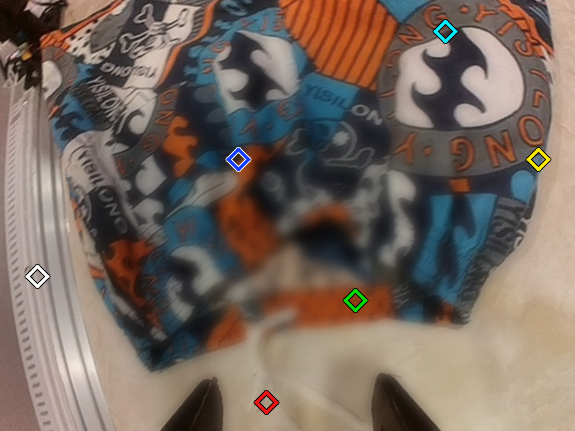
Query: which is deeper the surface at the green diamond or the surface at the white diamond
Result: surface at the white diamond
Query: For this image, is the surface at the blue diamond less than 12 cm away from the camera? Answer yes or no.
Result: No
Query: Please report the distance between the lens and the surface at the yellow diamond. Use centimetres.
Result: 18
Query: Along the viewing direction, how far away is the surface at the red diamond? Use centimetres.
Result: 25
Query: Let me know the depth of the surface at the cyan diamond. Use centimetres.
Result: 23
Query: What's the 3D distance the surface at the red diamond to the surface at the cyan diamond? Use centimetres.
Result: 31
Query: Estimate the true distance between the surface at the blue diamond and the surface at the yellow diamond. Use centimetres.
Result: 20
